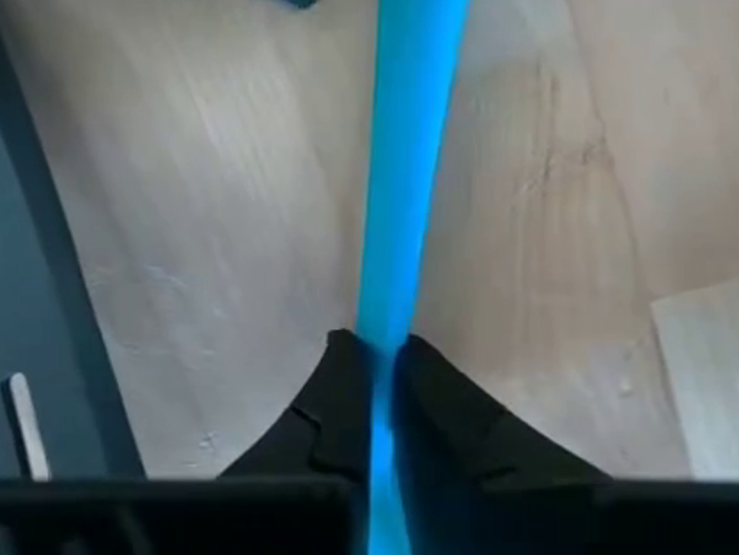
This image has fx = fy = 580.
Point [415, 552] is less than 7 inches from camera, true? Yep.
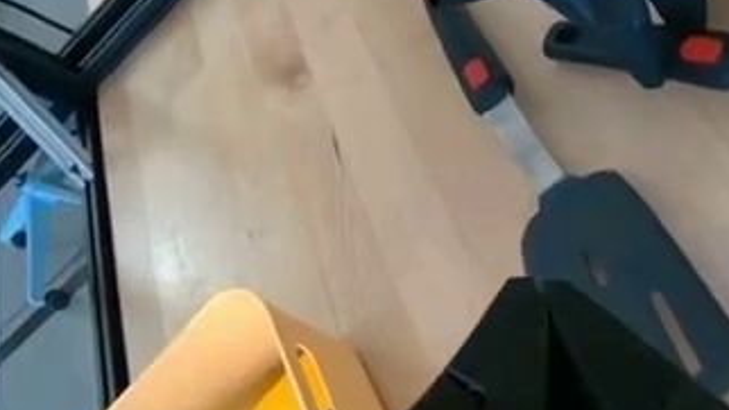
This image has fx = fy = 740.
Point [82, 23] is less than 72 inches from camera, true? Yep.
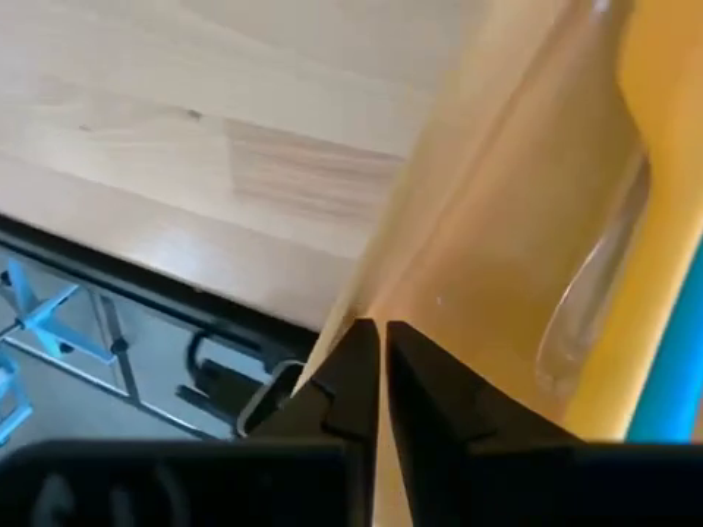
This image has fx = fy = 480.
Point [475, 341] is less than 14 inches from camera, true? Yep.
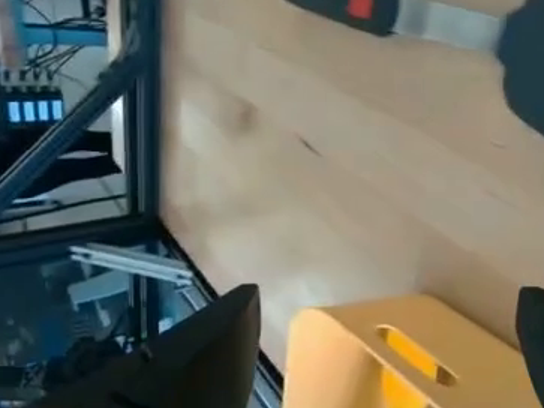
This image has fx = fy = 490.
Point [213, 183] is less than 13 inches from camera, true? Nope.
